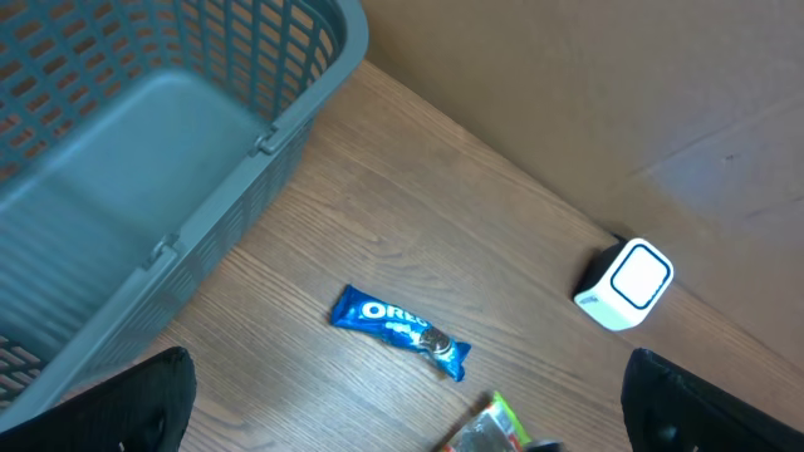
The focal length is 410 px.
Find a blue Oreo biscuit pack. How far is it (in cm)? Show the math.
Position in the image: (364, 314)
Edges: (337, 303), (463, 360)
Apparent size = sqrt((463 - 337)^2 + (360 - 303)^2) = 138 px
True size ≈ 17.8 cm
Distance from the camera = focal length * true size / apparent size = 410 * 17.8 / 138 = 52.9 cm
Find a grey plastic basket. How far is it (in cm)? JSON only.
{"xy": [166, 93], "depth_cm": 54.8}
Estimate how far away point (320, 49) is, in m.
0.392
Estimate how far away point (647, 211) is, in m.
0.644
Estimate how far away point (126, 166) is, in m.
0.508
